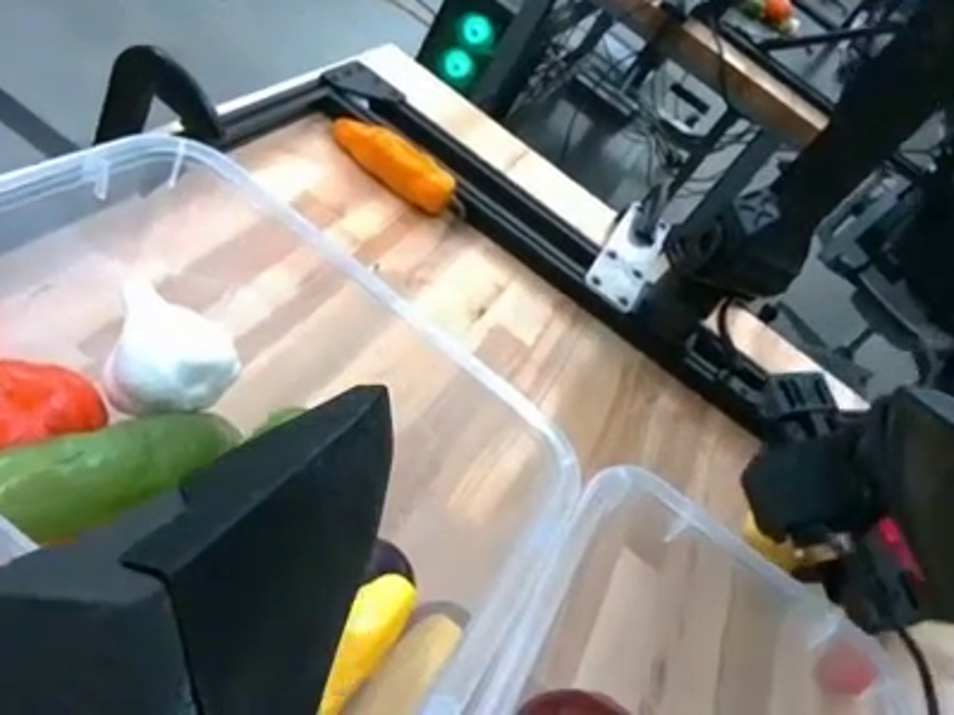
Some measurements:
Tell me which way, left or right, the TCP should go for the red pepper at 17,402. Going by the photo, left.
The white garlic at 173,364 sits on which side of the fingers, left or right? Should be left.
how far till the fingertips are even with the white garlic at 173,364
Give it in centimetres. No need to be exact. About 22 centimetres along the axis.
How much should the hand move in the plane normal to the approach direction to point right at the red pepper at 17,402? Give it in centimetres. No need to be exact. The sideways and vertical offset from the gripper's axis to the red pepper at 17,402 is 24 centimetres to the left and 9 centimetres down.
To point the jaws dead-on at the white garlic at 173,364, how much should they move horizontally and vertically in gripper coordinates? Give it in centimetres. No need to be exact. It's 19 centimetres to the left and 9 centimetres down in the gripper's frame.
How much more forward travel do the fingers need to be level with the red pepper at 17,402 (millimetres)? The red pepper at 17,402: 179 millimetres.
